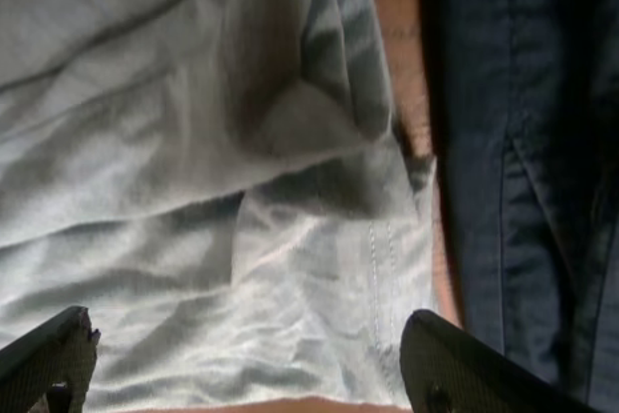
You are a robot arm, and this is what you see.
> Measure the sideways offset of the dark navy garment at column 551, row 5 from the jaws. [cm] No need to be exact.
About 7 cm to the right.
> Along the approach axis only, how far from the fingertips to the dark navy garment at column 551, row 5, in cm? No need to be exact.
The dark navy garment at column 551, row 5: 3 cm.
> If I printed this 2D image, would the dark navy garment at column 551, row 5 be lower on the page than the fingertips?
No.
